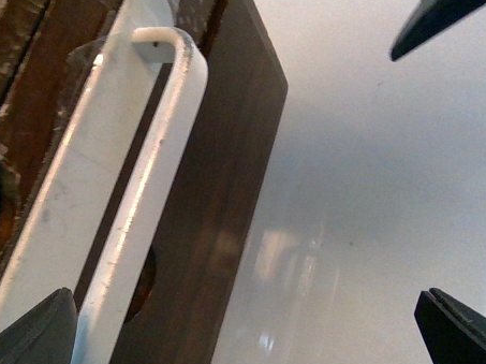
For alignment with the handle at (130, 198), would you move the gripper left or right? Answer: left
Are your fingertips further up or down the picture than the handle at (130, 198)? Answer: down
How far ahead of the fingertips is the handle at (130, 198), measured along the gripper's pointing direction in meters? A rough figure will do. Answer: 0.04 m
